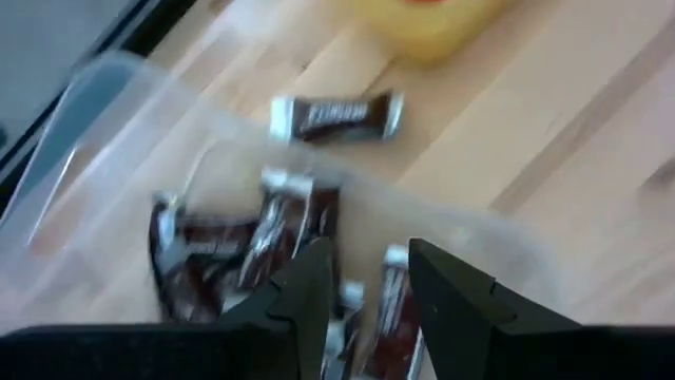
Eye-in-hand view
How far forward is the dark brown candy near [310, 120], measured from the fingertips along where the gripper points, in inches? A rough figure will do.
About 4 in along the axis.
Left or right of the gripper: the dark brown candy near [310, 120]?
That's left.
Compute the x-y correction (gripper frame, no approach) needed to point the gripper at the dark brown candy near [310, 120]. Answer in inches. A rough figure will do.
Move 1 in left and 1 in up.
